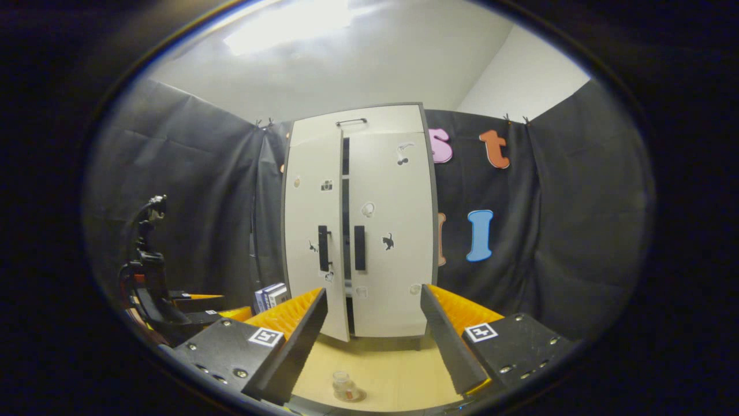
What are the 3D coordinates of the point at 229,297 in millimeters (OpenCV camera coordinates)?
(-868, 596, 774)

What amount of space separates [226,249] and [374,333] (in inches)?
36.14

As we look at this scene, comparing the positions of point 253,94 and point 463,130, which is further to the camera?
point 253,94

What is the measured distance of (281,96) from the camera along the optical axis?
1.715 meters

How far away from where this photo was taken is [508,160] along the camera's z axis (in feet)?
2.796

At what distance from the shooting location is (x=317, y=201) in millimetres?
614

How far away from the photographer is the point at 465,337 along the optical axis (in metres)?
0.063

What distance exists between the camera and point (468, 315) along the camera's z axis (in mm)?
88

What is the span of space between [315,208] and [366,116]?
43.3 centimetres

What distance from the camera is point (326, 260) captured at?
56.7 cm

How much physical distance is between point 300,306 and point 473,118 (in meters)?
1.303

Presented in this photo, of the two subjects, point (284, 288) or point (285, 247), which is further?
point (284, 288)

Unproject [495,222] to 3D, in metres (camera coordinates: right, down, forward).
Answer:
(0.686, 0.064, 0.853)

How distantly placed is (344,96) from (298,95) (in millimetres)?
614

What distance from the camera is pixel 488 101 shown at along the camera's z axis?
1.331 m

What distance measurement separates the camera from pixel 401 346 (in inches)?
23.15

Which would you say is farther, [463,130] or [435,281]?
[463,130]
